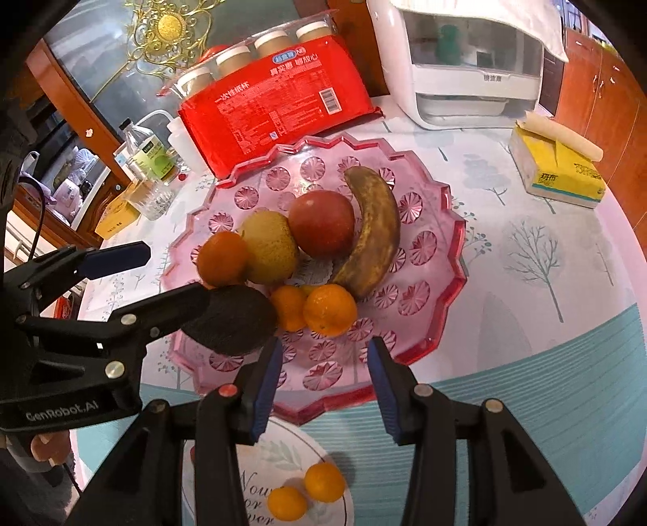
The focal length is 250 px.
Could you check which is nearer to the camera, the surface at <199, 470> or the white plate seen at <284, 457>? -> the surface at <199, 470>
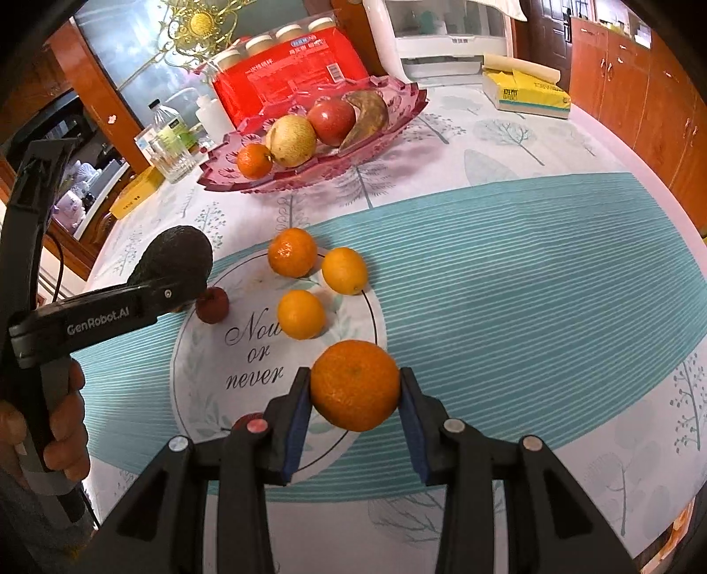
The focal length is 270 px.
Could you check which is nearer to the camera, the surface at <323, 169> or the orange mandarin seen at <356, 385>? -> the orange mandarin seen at <356, 385>
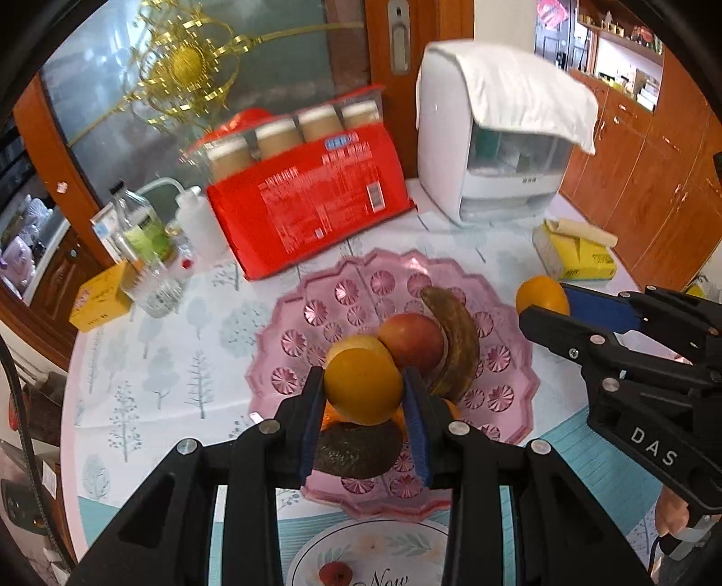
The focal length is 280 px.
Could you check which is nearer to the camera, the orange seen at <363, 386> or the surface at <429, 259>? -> the orange seen at <363, 386>
